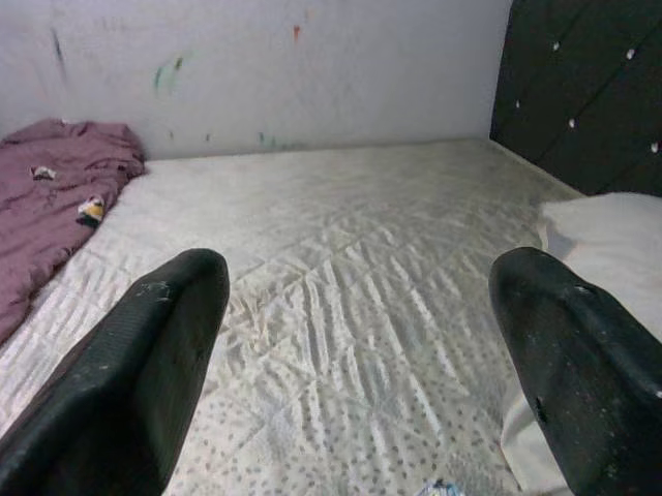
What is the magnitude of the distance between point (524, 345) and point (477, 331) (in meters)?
0.64

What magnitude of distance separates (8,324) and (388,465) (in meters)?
0.66

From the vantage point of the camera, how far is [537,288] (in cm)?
8.2

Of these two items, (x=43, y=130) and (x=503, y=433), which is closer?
(x=503, y=433)

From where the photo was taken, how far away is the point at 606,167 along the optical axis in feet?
3.38

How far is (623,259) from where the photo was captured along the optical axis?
57.8 cm

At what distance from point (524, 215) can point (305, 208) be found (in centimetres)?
54.5

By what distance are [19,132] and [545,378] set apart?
64.30 inches

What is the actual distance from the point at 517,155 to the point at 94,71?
1.37 meters

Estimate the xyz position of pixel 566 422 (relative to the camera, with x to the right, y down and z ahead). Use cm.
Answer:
(4.1, 3.0, 7.3)

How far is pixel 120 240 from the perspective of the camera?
3.175 ft

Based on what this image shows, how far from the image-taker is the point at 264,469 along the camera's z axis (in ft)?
1.62

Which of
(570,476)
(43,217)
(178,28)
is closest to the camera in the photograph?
(570,476)

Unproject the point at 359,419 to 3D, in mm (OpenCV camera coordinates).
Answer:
(32, 221, 548)

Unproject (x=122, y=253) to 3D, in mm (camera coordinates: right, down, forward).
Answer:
(-464, 9, 915)

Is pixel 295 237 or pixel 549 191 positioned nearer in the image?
pixel 295 237

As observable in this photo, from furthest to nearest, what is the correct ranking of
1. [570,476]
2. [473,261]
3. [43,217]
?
[43,217]
[473,261]
[570,476]

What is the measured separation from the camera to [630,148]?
3.147 ft

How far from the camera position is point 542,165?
1267mm

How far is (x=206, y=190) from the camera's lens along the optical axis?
119.1 cm

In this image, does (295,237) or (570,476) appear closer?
(570,476)

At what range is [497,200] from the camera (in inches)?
43.29

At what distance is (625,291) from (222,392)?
54.7cm
